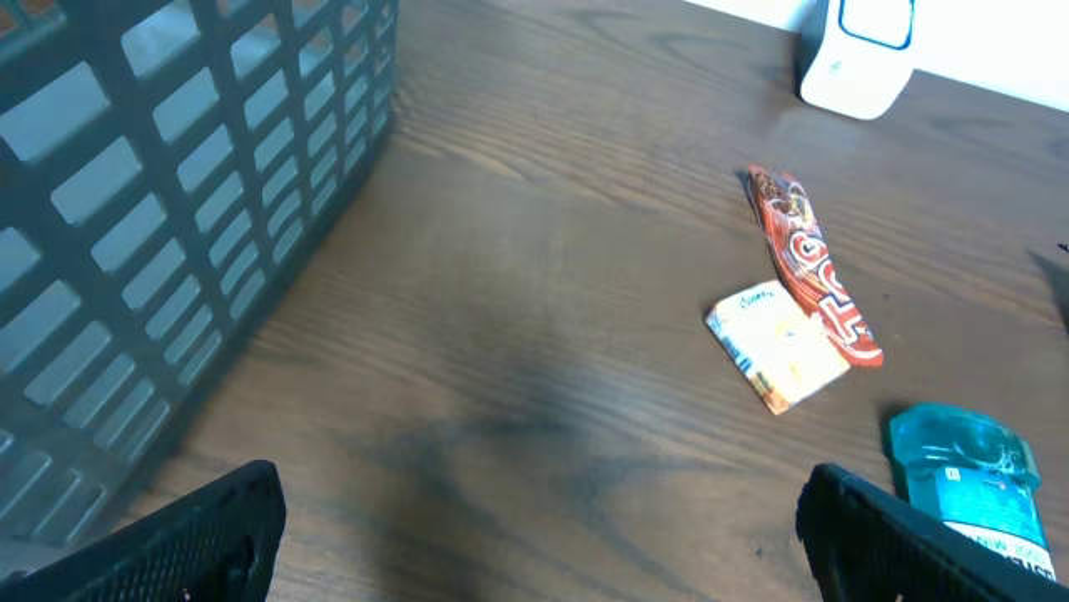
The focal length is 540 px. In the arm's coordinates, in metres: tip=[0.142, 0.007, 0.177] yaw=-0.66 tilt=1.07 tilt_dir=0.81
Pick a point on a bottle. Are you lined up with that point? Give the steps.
Bottle: at (966, 460)
Spot straight below the gripper: below the picture
Error right in the picture: about 0.281 m
Error up in the picture: about 0.077 m
Picture right, in the arm's axes = (cos(yaw), sin(yaw)) = (cos(-0.66), sin(-0.66)) = (0.790, -0.613)
Picture up, in the arm's axes = (-sin(yaw), cos(yaw)) = (0.613, 0.790)
Move = error right * picture right + error up * picture up = 0.281 * (0.790, -0.613) + 0.077 * (0.613, 0.790) = (0.269, -0.111) m
Target = tip + move = (0.142, 0.007) + (0.269, -0.111) = (0.411, -0.104) m
Length of the move = sqrt(0.269^2 + (-0.111)^2) = 0.291 m
Lined up (within 0.02 m)? 0.291 >= 0.02, so no
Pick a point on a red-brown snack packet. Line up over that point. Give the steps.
Red-brown snack packet: at (777, 198)
Spot straight below the gripper: below the picture
Error right in the picture: about 0.213 m
Error up in the picture: about 0.275 m
Picture right, in the arm's axes = (cos(yaw), sin(yaw)) = (cos(-0.66), sin(-0.66)) = (0.790, -0.613)
Picture up, in the arm's axes = (-sin(yaw), cos(yaw)) = (0.613, 0.790)
Move = error right * picture right + error up * picture up = 0.213 * (0.790, -0.613) + 0.275 * (0.613, 0.790) = (0.337, 0.087) m
Target = tip + move = (0.142, 0.007) + (0.337, 0.087) = (0.479, 0.094) m
Length of the move = sqrt(0.337^2 + 0.087^2) = 0.348 m
Already lined up (within 0.02 m)? 0.348 >= 0.02, so no
